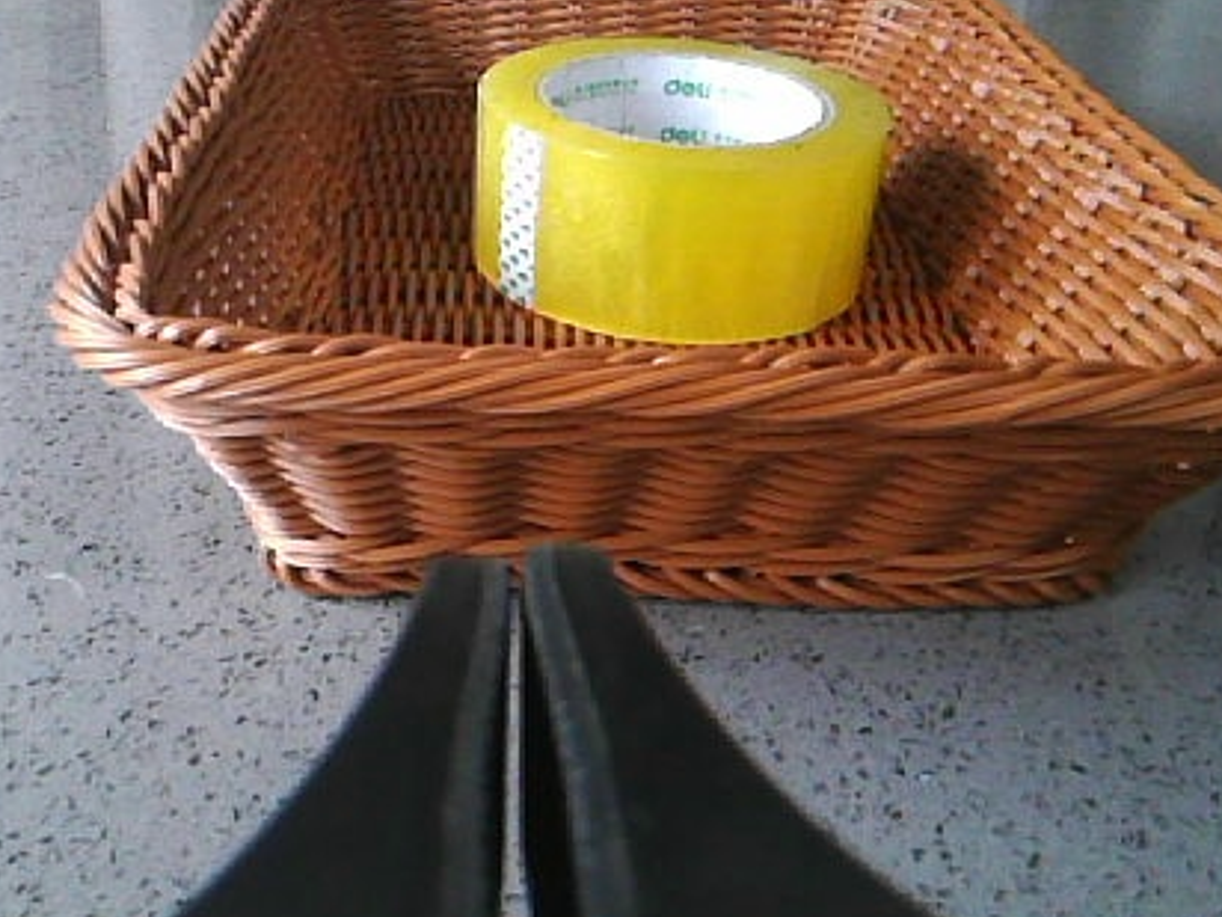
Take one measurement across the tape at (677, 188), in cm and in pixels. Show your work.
Real span ≈ 10.4 cm
Edges: (475, 183), (872, 198)
Span in pixels = √((872 - 475)² + (198 - 183)²) = 397 px
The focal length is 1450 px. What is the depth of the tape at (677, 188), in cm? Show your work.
Depth = focal length × real span / span in pixels = 1450 × 10.4 / 397 = 38.0 cm
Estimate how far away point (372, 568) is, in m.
0.287
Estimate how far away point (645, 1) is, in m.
0.531
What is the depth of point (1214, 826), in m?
0.248
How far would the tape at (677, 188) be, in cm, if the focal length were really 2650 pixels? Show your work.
Depth = focal length × real span / span in pixels = 2650 × 10.4 / 397 = 69.4 cm
